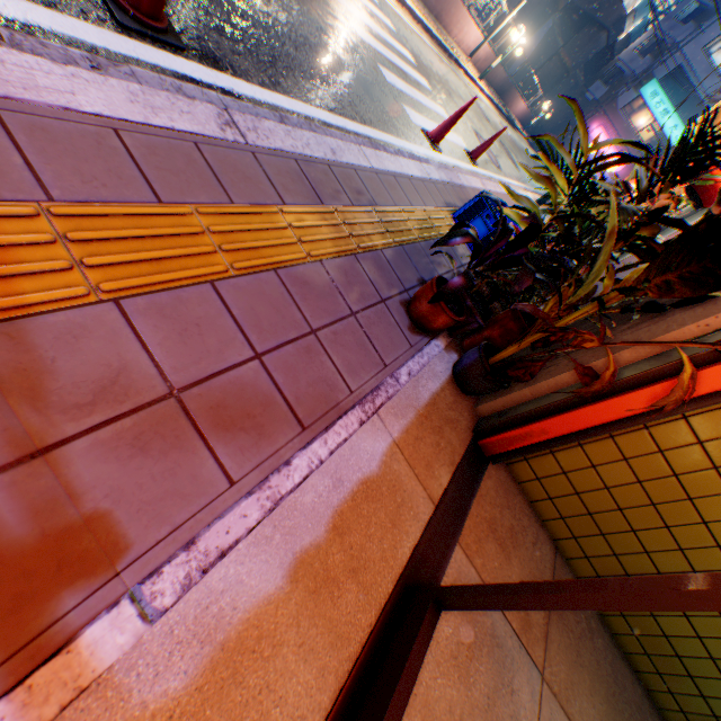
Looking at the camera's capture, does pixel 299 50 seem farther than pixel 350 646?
Yes

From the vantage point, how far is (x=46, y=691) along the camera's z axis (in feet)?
2.25

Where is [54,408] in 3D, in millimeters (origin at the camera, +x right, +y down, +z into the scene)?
(-742, 116, 875)

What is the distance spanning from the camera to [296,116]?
291 cm

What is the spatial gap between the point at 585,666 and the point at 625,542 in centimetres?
72

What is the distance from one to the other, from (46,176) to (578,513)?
3.01 meters

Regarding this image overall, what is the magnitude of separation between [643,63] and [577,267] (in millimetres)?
45439

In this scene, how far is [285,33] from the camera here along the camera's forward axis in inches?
138

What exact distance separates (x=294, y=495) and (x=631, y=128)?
46315mm

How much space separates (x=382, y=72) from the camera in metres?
5.56

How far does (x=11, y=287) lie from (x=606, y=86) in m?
48.9

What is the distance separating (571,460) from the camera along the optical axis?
2176mm

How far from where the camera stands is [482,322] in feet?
8.03

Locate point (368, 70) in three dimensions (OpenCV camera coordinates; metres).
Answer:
(0.12, -4.07, 5.06)

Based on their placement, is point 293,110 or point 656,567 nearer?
point 656,567

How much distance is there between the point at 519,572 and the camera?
1978mm

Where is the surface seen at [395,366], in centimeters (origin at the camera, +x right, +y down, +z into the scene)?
(20, 3, 199)

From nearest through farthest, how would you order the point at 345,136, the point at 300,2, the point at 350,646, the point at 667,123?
the point at 350,646 < the point at 345,136 < the point at 300,2 < the point at 667,123

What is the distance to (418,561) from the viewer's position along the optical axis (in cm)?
148

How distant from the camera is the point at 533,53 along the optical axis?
55812 millimetres

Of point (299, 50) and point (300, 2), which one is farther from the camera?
point (300, 2)

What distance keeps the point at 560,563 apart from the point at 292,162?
3.03 metres

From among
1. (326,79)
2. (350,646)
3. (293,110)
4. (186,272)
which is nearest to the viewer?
(350,646)
